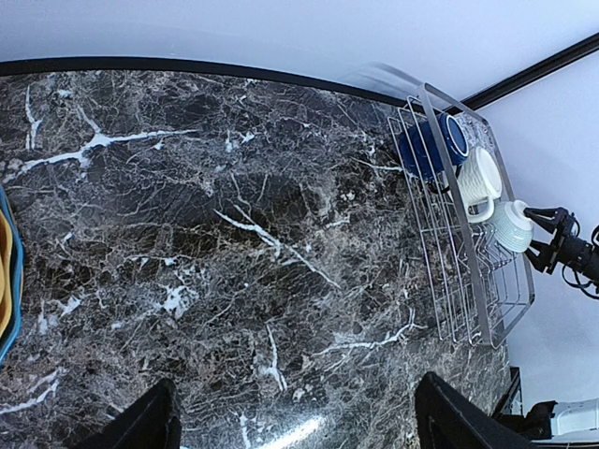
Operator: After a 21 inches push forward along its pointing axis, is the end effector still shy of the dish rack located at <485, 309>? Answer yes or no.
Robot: no
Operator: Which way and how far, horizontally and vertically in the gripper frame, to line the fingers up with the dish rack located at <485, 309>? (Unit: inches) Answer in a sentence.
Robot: Aligning the claw with the dish rack located at <485, 309> in the end effector's frame takes 9.7 inches right and 6.2 inches down.
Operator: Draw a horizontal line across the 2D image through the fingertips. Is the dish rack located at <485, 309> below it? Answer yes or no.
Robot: No.
